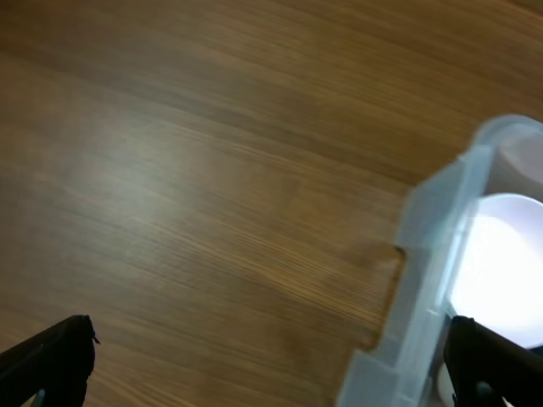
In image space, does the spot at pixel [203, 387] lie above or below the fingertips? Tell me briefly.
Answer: In the photo, the spot at pixel [203, 387] is below the fingertips.
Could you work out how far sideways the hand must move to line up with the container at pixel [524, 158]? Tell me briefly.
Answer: Roughly 18.1 cm right for the container at pixel [524, 158].
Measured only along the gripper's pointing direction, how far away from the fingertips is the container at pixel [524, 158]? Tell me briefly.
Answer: Close to 17.9 cm.
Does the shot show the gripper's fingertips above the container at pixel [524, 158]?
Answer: No.
